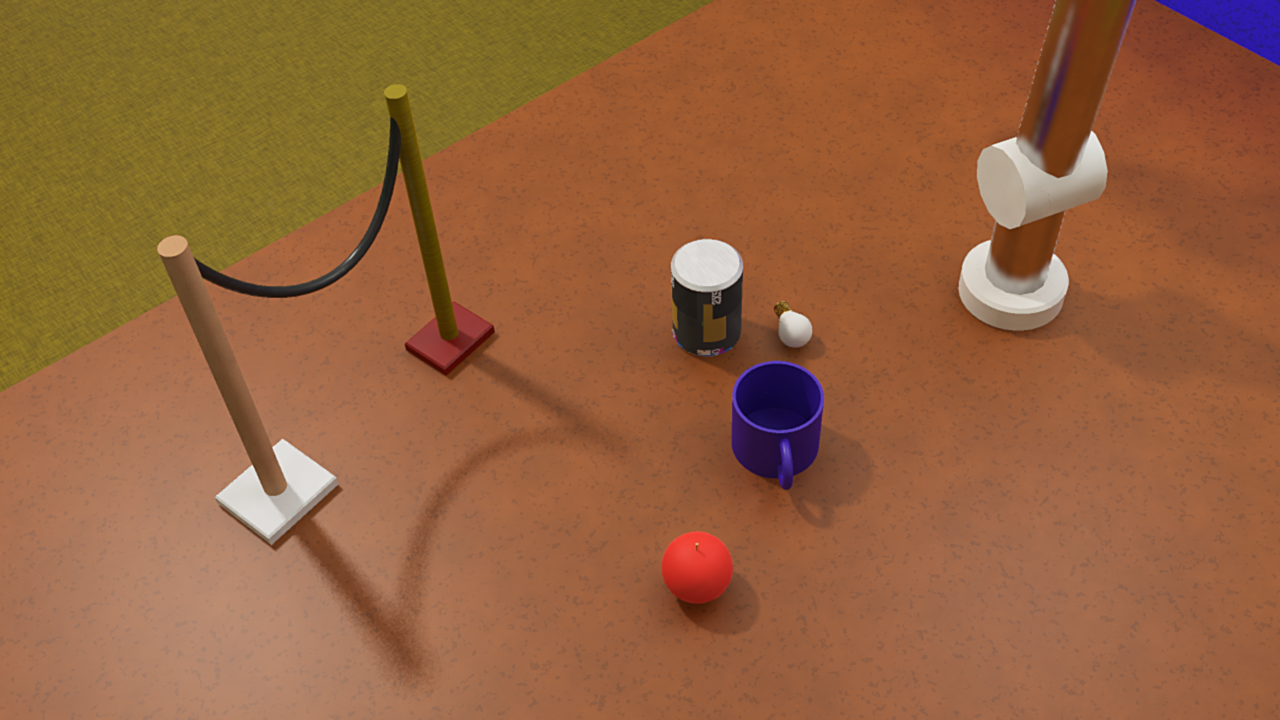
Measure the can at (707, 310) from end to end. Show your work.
Actual span ≈ 12.3 cm
Opposite edges: (707, 240), (707, 355)
Span in the image = 355 − 240 = 115 px
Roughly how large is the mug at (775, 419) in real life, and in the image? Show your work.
Actual span ≈ 11.6 cm
Opposite edges: (769, 477), (782, 361)
Span in the image = √((782 − 769)² + (477 − 361)²) = 117 px
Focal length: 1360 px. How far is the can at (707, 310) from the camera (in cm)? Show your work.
Depth = focal length × actual span / span in the image = 1360 × 12.3 / 115 = 145.5 cm
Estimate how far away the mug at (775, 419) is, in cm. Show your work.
Depth = focal length × actual span / span in the image = 1360 × 11.6 / 117 = 134.8 cm
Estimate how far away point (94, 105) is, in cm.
290.5
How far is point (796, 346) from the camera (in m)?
1.44
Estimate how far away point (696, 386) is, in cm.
142.5
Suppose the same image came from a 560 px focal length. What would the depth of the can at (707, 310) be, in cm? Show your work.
Depth = focal length × actual span / span in the image = 560 × 12.3 / 115 = 59.9 cm
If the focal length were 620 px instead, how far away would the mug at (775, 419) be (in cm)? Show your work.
Depth = focal length × actual span / span in the image = 620 × 11.6 / 117 = 61.5 cm
